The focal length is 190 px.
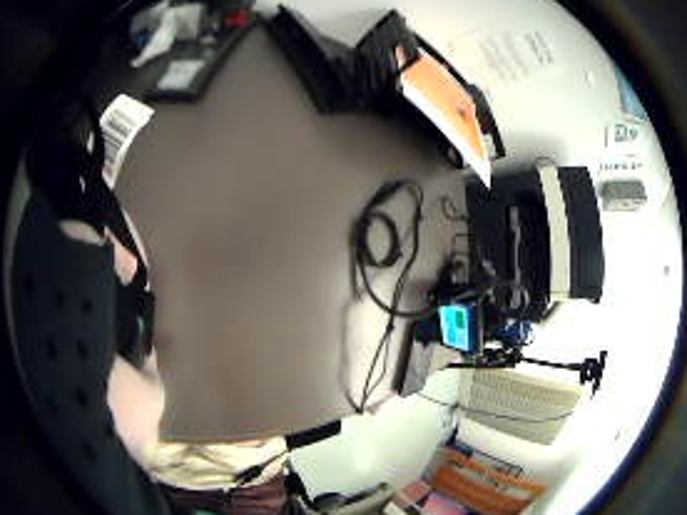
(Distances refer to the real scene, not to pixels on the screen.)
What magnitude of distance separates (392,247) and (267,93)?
0.979 ft

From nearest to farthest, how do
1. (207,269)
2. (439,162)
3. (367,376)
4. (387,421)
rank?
(207,269) → (367,376) → (439,162) → (387,421)

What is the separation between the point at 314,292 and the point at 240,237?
108 millimetres

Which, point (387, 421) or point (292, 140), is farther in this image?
point (387, 421)

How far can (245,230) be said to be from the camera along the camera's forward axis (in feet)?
0.614

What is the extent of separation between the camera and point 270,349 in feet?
0.650

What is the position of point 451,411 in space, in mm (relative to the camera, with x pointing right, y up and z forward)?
(1294, -1850, 1621)

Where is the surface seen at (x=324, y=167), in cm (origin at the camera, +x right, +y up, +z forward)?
(-2.5, 12.0, 23.6)

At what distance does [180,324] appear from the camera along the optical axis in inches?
5.85

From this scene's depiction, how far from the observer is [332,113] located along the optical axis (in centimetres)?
24.1

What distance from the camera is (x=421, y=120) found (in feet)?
1.176

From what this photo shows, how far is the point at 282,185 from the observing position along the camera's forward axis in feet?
0.681

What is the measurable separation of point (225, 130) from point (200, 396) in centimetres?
31.6

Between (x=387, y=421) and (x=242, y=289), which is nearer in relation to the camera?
(x=242, y=289)

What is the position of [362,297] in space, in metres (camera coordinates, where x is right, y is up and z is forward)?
(0.027, -0.057, 0.265)

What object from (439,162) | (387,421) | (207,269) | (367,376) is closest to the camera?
(207,269)

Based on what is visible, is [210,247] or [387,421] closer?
[210,247]

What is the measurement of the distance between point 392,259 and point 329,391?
219 mm

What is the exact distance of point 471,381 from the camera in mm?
1642

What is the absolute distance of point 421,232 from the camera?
337 mm

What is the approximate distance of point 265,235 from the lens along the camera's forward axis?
0.651ft

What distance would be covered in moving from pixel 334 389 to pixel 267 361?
4.46 inches

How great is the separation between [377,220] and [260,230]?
17.0cm
